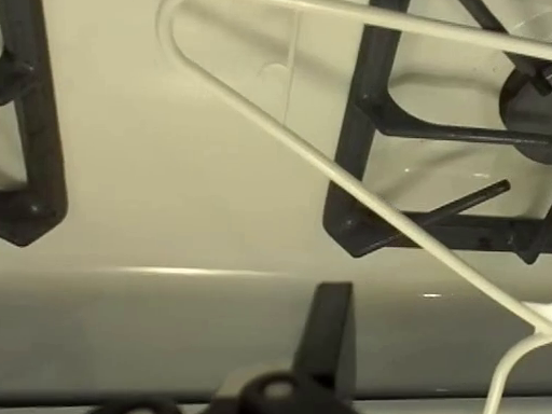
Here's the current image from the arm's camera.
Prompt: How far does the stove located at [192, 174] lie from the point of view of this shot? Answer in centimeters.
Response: 45.3 cm

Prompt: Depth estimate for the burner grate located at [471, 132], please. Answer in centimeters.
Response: 39.7 cm

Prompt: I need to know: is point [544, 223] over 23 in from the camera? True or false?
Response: False

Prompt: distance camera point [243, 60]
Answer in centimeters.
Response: 39.4 cm

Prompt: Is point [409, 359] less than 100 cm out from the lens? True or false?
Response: True

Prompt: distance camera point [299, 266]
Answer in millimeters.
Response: 513 mm

